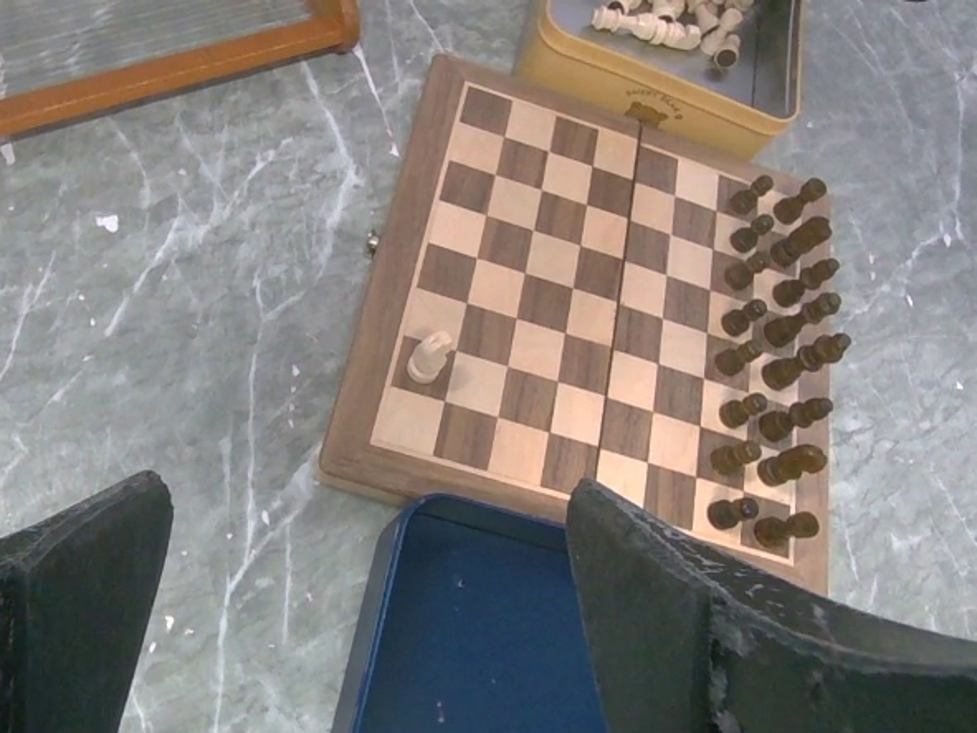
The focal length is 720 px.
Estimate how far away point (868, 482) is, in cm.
44.7
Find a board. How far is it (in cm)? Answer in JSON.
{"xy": [554, 255], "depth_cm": 42.5}
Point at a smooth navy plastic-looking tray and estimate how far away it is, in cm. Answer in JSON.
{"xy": [467, 718], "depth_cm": 35.2}
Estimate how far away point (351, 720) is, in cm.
29.7
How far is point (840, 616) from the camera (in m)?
0.079
